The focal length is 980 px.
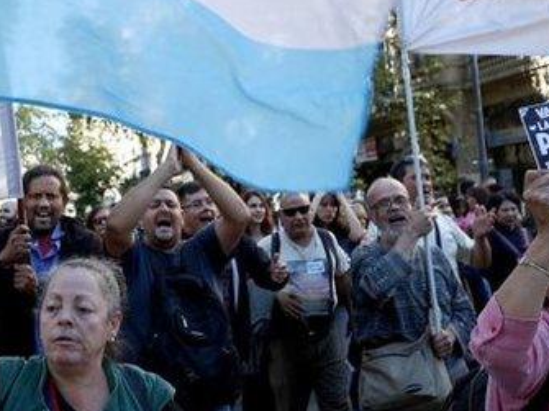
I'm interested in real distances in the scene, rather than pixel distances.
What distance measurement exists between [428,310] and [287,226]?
5.55 feet

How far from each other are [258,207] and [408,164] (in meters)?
2.80

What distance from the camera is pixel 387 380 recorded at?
4.85 m

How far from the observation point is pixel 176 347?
4.32 m

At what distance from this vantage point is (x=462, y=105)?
3104 cm

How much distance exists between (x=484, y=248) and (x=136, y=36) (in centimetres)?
386

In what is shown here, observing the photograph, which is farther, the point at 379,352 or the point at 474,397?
the point at 379,352

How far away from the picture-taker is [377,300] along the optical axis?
512 cm

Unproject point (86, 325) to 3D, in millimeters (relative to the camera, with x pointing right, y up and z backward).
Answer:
(-465, -298, -2394)

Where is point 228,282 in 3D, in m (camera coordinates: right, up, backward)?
(-0.25, -0.40, -5.15)

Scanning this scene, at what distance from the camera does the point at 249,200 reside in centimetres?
723

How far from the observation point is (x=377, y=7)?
8.89 ft

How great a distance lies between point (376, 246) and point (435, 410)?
0.96m

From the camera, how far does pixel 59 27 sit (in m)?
2.08

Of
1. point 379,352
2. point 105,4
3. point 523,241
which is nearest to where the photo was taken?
point 105,4

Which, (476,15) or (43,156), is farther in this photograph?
(43,156)

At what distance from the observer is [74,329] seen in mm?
2368

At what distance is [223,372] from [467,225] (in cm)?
599

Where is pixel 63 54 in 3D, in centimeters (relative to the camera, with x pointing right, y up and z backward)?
(-46, 33, -207)

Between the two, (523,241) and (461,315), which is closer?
(461,315)

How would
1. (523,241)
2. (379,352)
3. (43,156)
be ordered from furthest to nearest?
(43,156), (523,241), (379,352)

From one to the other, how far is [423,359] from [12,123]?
2324 millimetres

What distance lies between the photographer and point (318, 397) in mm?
6720
